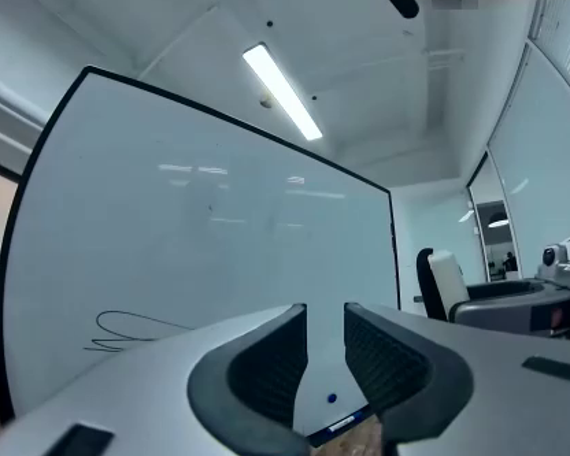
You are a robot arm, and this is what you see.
(1) what depth is the spot at pixel 343,143 at
In m, please.
Solution: 3.14
(2) what depth is the whiteboard at 189,243 at
In m, please.
Solution: 0.44
(3) what depth is the spot at pixel 395,96 at
In m, please.
Solution: 2.04
(4) what depth is the spot at pixel 467,212 at
In m, please.
Solution: 1.94
(5) what depth is the spot at pixel 373,167 at
In m, please.
Solution: 2.89
(6) what depth is the spot at pixel 358,115 at
In m, please.
Solution: 2.48
(7) Measured from the camera, is the spot at pixel 361,118 farther than the spot at pixel 411,340? Reply YES or NO.
Solution: YES
